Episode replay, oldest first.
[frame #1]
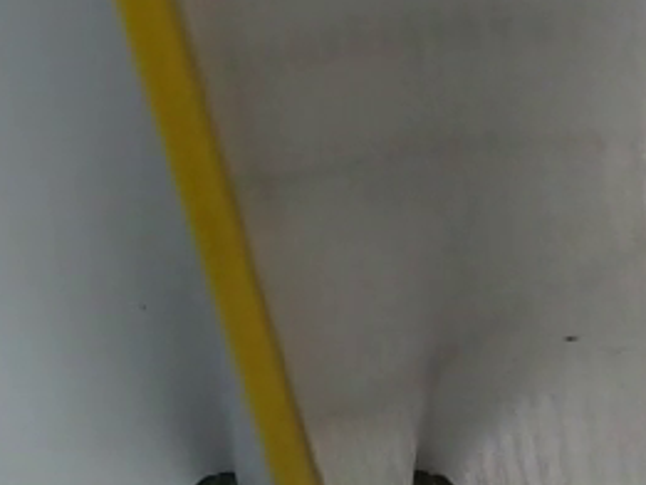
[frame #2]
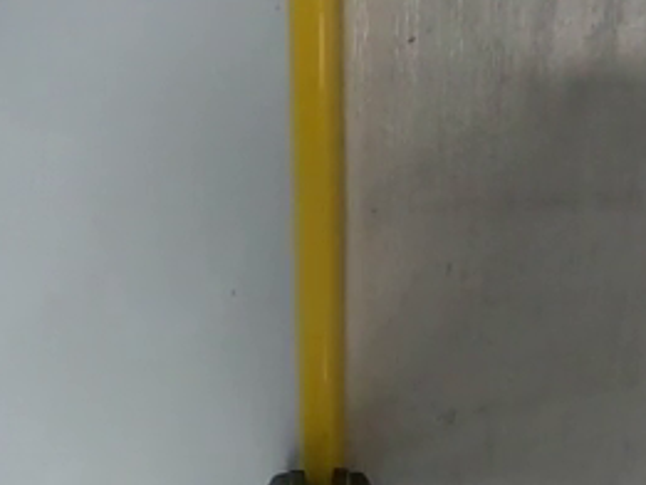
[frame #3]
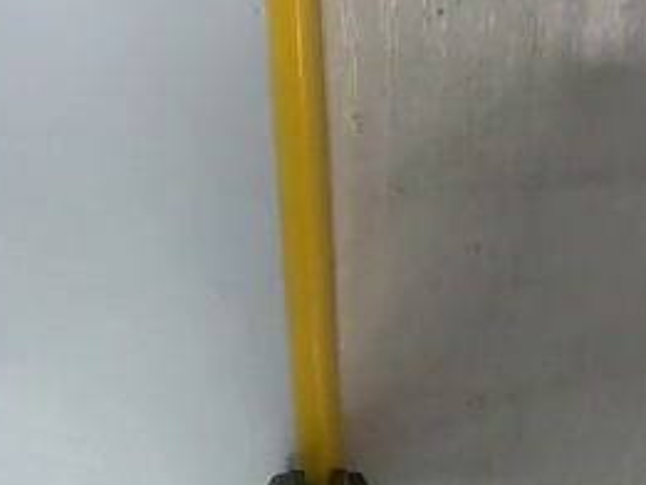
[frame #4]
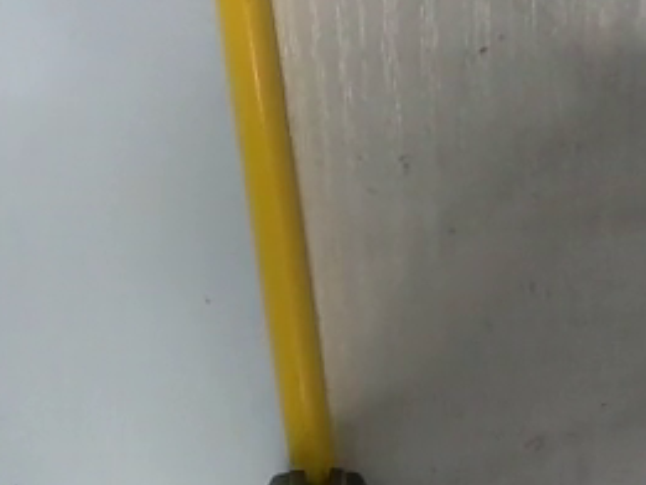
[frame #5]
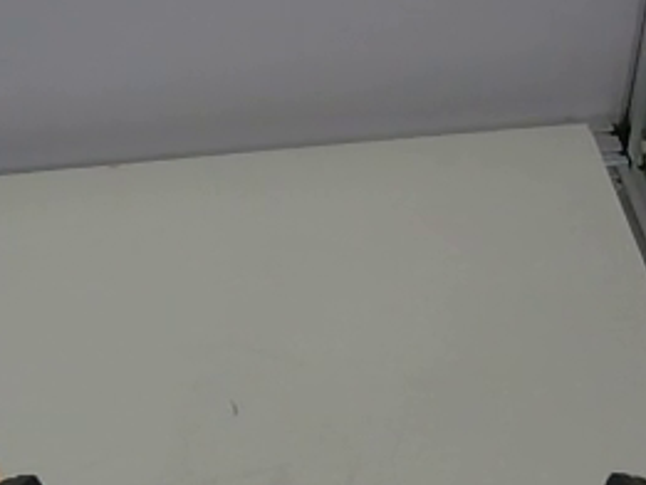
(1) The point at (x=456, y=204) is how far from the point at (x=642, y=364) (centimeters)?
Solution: 20.9 cm
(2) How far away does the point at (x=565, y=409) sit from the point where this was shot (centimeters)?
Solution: 59.7 cm
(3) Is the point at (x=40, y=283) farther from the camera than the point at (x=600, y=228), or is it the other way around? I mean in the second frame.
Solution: The point at (x=40, y=283)
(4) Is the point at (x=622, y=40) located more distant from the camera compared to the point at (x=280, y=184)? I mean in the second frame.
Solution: No
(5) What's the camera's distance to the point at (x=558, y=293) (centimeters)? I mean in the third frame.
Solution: 12.7 cm
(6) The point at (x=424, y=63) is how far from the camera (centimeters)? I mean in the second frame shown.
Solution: 12.8 cm
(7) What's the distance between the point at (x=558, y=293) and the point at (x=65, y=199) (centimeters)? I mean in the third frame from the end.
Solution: 7.9 cm
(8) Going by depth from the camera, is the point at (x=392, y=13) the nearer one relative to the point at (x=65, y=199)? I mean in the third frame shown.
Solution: Yes
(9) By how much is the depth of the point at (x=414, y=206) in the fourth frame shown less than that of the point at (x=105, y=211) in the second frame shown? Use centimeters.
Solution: 2.3 cm
